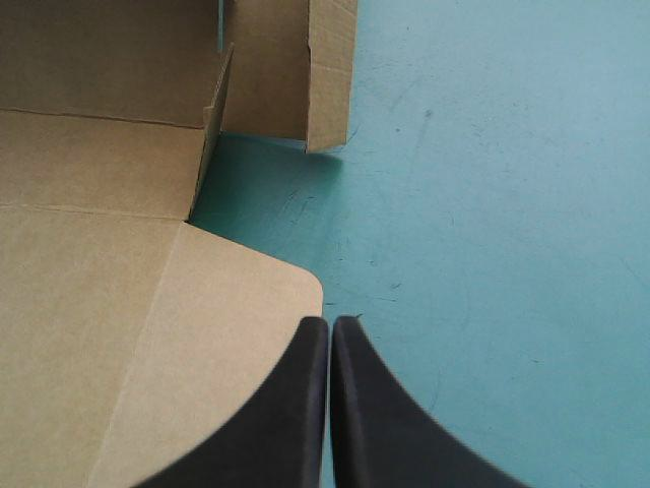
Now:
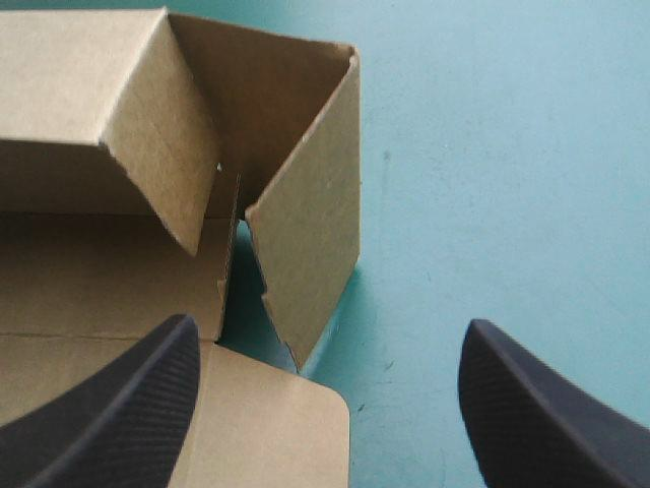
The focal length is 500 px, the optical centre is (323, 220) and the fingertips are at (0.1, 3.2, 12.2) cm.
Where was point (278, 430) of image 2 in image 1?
[246, 300]
